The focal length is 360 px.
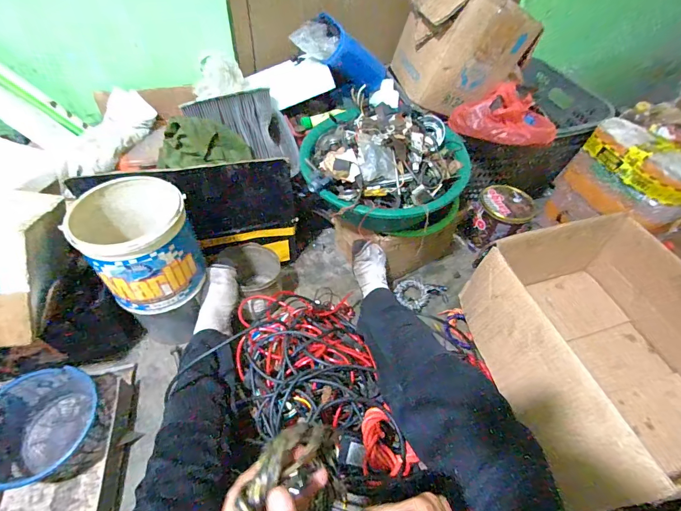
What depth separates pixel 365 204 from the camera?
2.272 feet

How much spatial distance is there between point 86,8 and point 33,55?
156mm

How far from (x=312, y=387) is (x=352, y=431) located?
0.364 feet

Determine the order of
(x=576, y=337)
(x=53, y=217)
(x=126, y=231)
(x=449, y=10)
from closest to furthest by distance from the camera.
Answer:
(x=53, y=217)
(x=126, y=231)
(x=449, y=10)
(x=576, y=337)

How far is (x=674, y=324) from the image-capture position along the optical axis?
781mm

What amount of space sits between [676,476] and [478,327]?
0.426 m

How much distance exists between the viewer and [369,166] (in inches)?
26.49

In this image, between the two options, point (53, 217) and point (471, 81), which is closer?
point (53, 217)

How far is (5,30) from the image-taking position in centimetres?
74.5

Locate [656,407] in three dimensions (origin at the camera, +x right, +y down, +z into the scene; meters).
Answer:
(0.668, 0.322, 0.758)

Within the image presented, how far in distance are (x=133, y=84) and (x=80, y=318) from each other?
580 mm

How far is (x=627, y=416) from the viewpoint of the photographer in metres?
0.766

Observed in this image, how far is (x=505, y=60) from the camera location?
2.885 feet

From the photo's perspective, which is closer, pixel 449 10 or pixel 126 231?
pixel 126 231

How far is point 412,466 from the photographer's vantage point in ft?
1.931

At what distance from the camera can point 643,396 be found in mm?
775

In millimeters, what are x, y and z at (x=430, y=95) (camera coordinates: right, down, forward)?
(226, -403, 904)

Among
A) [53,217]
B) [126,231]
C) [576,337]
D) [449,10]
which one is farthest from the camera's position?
[576,337]

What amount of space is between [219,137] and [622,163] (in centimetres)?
96.3

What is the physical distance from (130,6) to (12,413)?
87.0 cm

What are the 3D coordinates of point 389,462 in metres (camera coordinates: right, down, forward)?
(0.079, 0.335, 0.580)

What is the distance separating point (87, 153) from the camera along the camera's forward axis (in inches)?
29.28

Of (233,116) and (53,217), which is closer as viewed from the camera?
(53,217)
